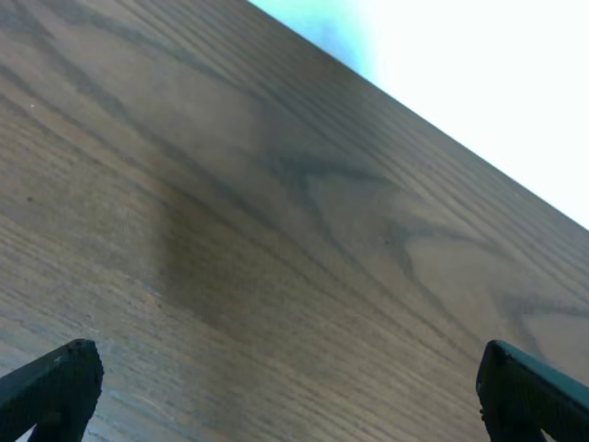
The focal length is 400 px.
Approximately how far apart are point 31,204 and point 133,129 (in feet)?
0.232

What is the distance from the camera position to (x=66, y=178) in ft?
0.723

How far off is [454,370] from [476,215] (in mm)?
117

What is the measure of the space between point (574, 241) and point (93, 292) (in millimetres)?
372

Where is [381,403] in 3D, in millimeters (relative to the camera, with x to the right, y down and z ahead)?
(55, 116, 254)

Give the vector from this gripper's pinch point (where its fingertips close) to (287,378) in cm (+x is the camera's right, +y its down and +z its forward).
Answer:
(0.0, 6.0, 14.2)

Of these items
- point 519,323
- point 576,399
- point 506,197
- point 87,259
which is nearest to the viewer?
point 576,399

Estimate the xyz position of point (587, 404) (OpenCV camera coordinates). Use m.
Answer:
(0.048, 0.030, 0.066)

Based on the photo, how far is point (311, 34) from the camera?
29.6 centimetres

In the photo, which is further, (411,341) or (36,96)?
(411,341)

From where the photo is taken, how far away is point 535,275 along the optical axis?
320 mm

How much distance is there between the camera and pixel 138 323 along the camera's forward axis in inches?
8.52

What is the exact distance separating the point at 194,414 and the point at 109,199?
0.130 metres

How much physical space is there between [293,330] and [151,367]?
3.32 inches

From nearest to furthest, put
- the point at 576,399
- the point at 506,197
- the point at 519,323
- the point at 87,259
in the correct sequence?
the point at 576,399 < the point at 87,259 < the point at 519,323 < the point at 506,197

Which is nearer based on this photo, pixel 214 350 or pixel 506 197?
pixel 214 350

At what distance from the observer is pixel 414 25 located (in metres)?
0.273

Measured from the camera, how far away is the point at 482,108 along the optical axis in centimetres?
30.3

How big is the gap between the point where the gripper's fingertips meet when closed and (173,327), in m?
0.145

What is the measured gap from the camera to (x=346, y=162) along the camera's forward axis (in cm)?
28.4

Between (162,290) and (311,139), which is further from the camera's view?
(311,139)

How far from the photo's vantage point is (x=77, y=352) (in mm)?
86

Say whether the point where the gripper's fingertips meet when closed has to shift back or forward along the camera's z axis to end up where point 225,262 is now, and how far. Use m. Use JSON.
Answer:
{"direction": "forward", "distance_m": 0.145}

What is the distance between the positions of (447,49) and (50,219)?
274mm

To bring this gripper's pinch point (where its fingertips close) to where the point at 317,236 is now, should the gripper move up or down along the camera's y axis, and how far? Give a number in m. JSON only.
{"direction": "up", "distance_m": 0.024}

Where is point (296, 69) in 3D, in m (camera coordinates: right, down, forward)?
(0.001, -0.109, 0.288)

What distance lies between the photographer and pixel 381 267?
275mm
